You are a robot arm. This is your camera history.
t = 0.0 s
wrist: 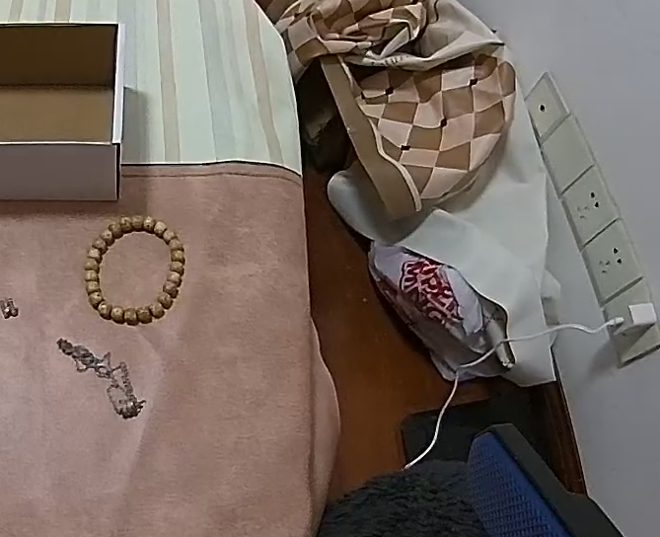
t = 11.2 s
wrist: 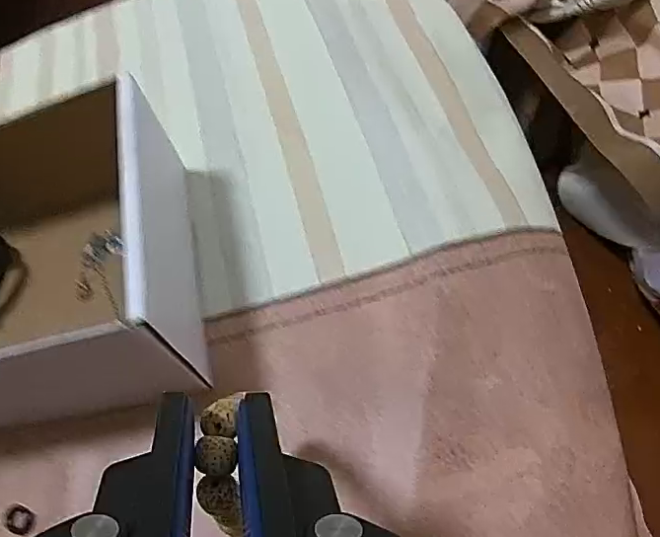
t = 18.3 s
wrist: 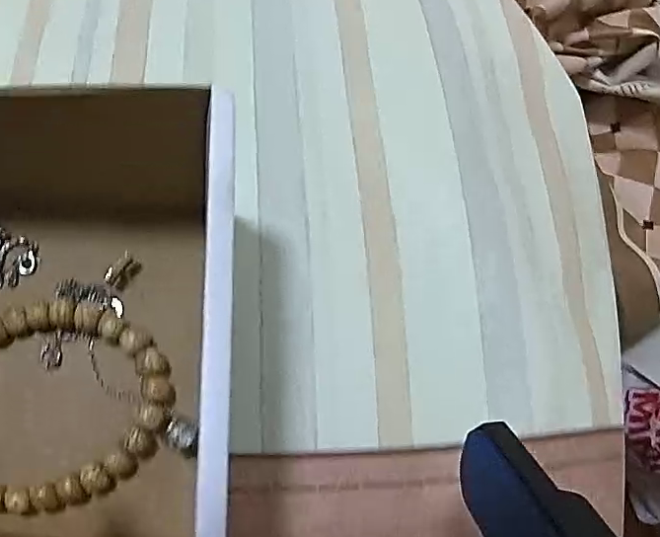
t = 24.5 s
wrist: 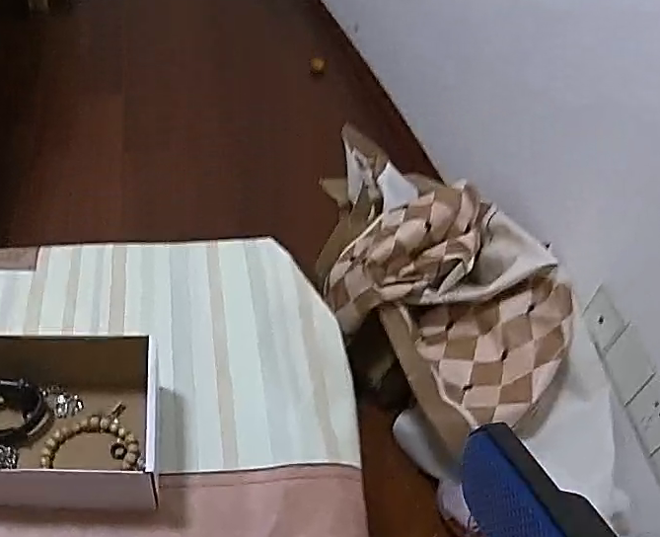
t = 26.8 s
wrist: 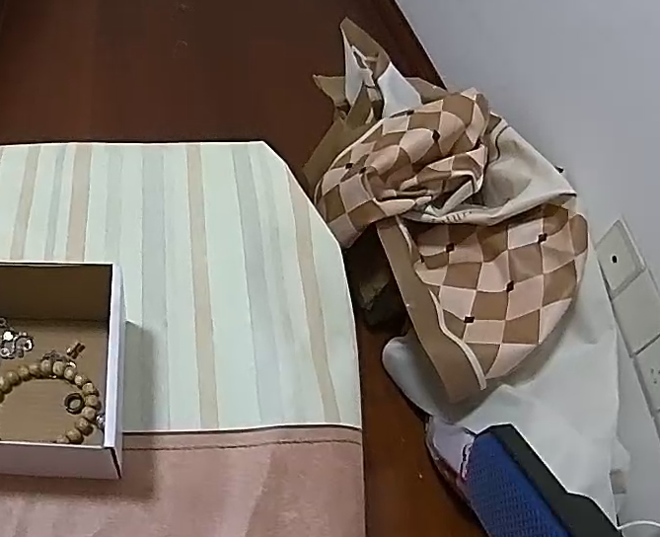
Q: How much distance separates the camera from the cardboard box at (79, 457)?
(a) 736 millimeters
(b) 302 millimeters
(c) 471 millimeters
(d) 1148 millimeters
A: (b)
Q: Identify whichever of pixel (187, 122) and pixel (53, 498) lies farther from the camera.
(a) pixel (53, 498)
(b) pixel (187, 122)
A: (b)
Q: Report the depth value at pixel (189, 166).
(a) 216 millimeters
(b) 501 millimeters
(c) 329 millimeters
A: (b)
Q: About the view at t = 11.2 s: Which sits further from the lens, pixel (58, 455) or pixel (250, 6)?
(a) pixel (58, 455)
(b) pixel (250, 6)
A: (b)
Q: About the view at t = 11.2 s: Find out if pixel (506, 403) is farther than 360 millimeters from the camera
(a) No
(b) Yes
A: (a)
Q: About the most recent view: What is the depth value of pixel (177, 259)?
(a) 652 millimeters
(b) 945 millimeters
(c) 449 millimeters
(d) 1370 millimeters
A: (c)
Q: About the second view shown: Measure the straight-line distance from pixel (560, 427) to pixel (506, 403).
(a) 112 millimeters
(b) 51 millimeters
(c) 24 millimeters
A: (c)
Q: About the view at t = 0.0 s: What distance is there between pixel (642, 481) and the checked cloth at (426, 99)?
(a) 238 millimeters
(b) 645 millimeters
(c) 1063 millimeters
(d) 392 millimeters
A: (b)
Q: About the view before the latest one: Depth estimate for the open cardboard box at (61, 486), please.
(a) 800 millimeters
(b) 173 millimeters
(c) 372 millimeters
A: (c)
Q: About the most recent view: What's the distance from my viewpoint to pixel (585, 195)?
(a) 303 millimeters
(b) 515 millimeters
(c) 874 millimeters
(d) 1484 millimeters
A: (c)
